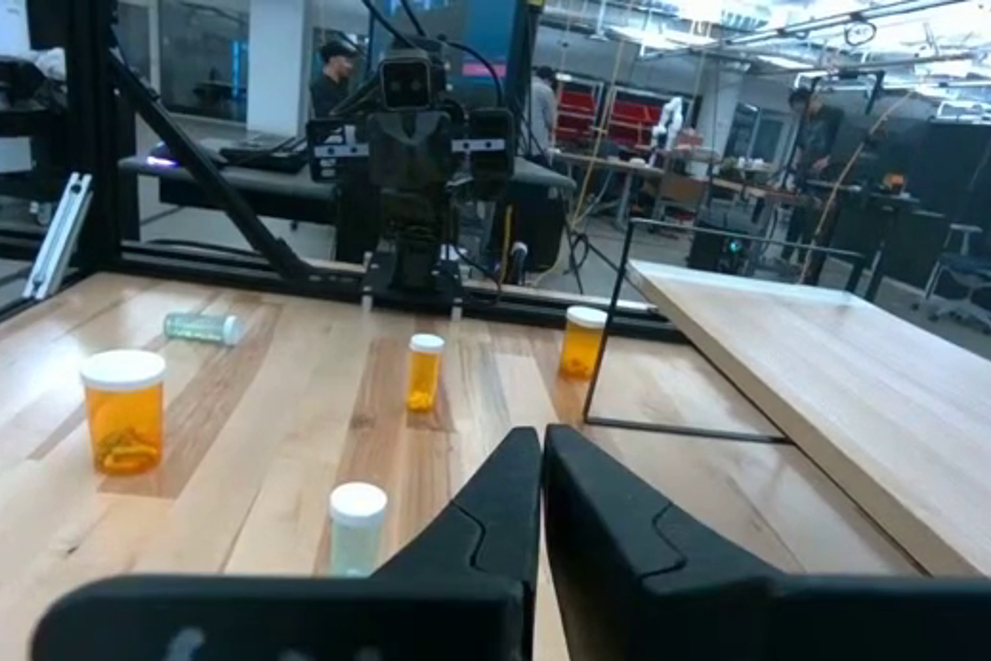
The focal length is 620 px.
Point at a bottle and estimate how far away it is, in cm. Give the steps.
Location: (189, 325)
Edge pixels: (164, 327), (239, 330)
Apparent size = sqrt((239 - 164)^2 + (330 - 327)^2) = 75 px
True size: about 7.1 cm
Distance = focal length * true size / apparent size = 620 * 7.1 / 75 = 58.7 cm
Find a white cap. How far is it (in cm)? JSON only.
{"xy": [125, 369], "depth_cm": 36.1}
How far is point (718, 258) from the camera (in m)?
4.83
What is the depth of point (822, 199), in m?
4.36
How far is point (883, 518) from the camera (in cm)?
20.0
